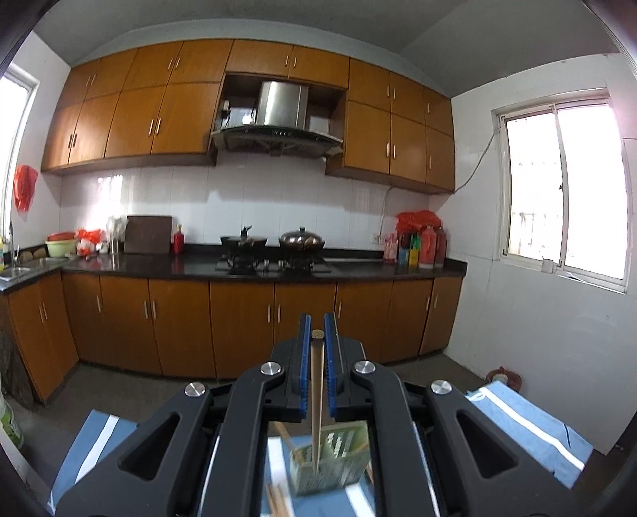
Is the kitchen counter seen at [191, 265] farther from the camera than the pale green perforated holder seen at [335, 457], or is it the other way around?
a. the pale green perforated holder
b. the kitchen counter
b.
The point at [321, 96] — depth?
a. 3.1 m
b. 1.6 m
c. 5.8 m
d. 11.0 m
b.
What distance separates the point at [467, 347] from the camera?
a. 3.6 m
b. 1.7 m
b.
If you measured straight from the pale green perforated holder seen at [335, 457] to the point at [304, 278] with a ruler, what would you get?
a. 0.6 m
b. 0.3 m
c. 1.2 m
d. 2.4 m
c.
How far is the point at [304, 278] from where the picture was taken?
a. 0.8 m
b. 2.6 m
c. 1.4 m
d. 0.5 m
c.
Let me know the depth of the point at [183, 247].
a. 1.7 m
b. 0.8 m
a.
